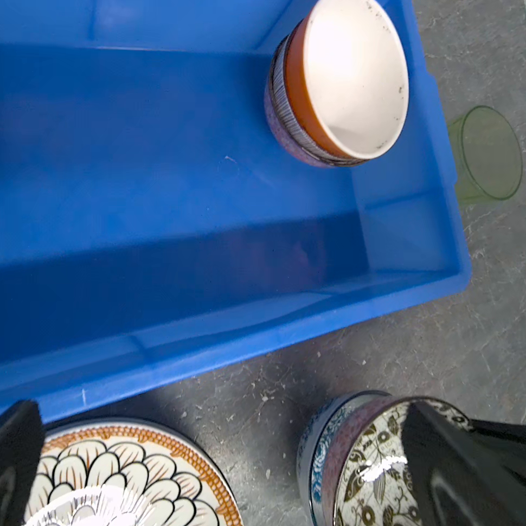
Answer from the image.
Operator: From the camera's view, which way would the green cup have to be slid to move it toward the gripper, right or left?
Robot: left
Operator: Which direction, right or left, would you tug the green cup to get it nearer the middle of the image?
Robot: left
